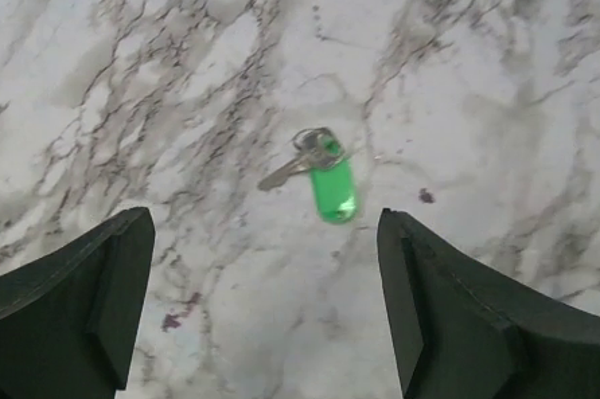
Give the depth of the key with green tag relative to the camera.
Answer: 12.0 in or so.
